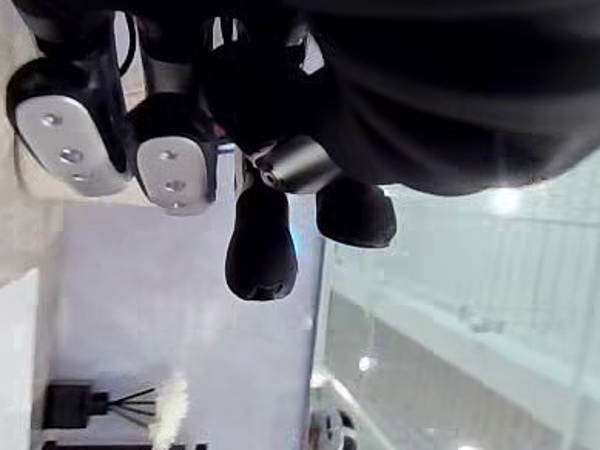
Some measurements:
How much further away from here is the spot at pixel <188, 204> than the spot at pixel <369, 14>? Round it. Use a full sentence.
Compared with the spot at pixel <369, 14>, the spot at pixel <188, 204> is farther from the lens by 2 inches.

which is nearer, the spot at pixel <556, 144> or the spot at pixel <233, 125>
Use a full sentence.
Comparing the spot at pixel <556, 144> with the spot at pixel <233, 125>, the nearer to the camera is the spot at pixel <556, 144>.

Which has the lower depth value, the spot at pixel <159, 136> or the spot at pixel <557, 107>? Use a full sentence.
Out of the spot at pixel <159, 136> and the spot at pixel <557, 107>, closest to the camera is the spot at pixel <557, 107>.

